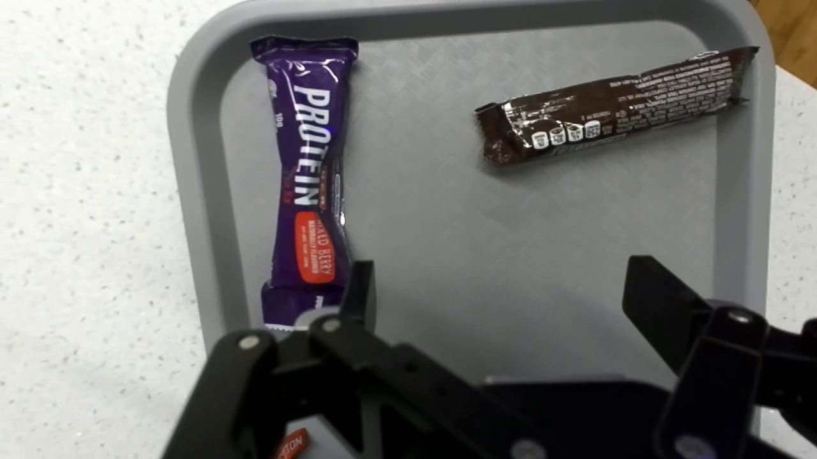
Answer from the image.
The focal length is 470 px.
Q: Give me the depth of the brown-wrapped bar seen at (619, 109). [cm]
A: 22.2 centimeters
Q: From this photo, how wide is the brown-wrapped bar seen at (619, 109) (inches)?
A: 1.1 inches
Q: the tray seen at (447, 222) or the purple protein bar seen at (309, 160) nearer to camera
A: the purple protein bar
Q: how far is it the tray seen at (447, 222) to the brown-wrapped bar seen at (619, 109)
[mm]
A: 102 millimeters
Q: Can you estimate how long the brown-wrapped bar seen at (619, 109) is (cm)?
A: 12.9 centimeters
